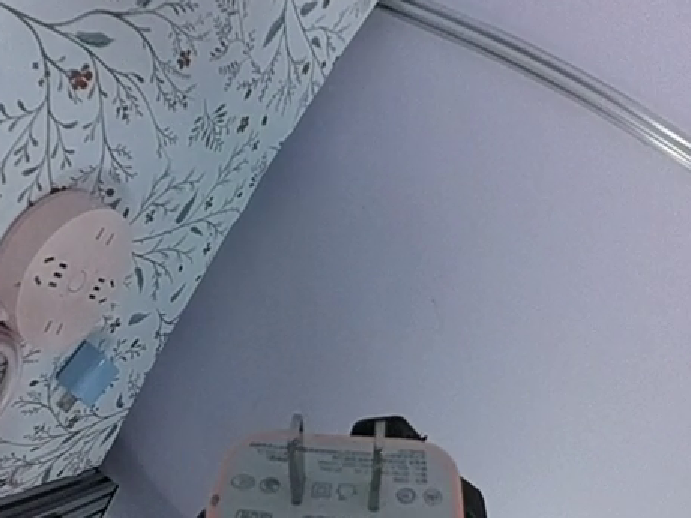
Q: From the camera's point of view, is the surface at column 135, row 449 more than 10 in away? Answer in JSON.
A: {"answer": true}
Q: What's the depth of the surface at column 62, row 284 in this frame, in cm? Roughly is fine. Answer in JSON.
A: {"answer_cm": 27}
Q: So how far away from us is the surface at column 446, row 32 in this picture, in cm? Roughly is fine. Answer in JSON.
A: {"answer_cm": 63}
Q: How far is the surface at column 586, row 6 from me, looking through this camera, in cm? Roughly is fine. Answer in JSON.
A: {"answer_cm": 48}
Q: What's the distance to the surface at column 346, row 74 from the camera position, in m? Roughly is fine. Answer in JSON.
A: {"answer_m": 0.64}
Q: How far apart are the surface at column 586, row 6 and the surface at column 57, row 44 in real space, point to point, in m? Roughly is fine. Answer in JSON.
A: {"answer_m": 0.52}
